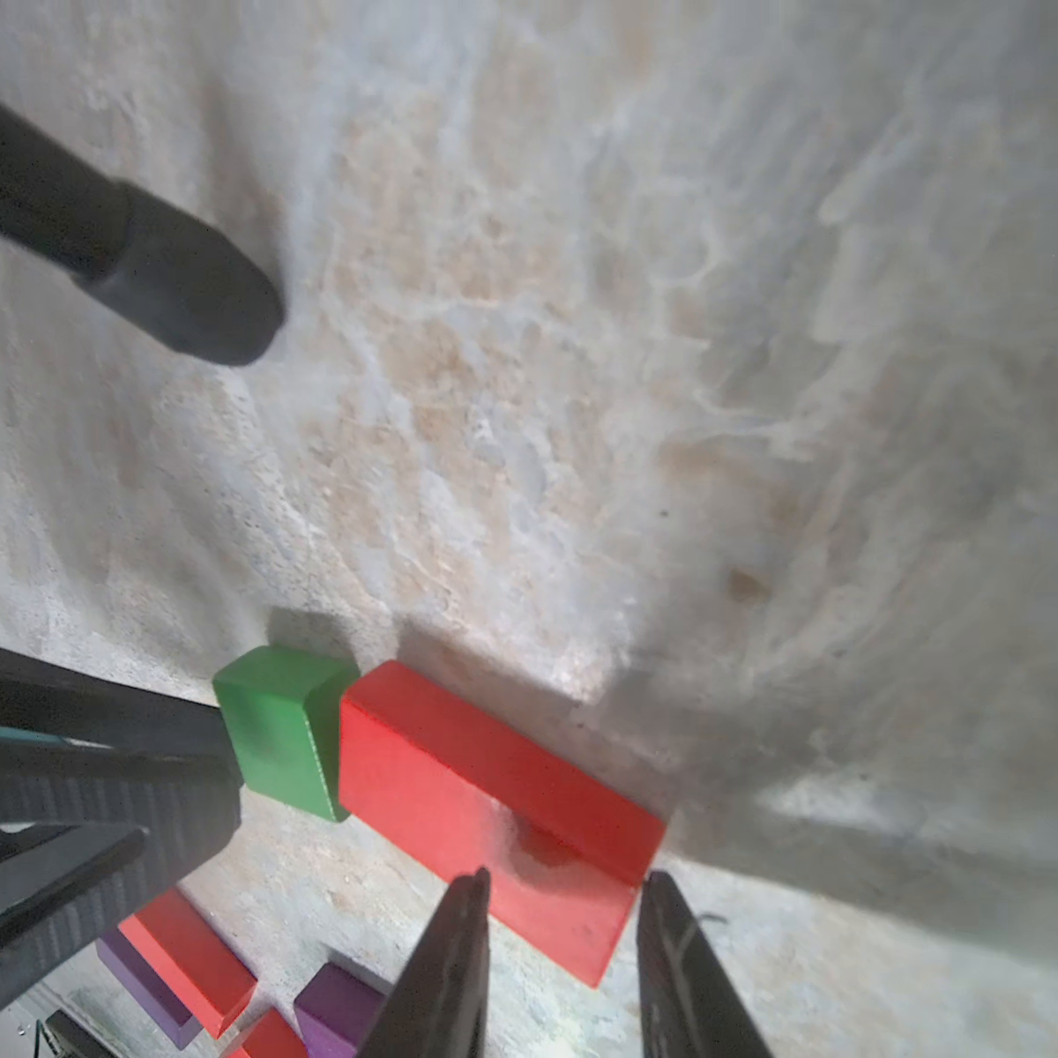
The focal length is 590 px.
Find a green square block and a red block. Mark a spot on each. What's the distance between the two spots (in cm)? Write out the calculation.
Green square block: pixel (281, 689), depth ≈ 12.2 cm
Red block: pixel (446, 780), depth ≈ 10.4 cm
Difference in the image plane ≈ 3.9 cm
Depth difference = 12.2 - 10.4 = 1.8 cm
Distance = sqrt(difference in the image plane^2 + depth difference^2) = sqrt(3.9^2 + 1.8^2) = 4.3 cm
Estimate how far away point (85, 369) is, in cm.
14.3
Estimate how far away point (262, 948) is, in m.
0.222
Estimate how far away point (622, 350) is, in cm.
8.0
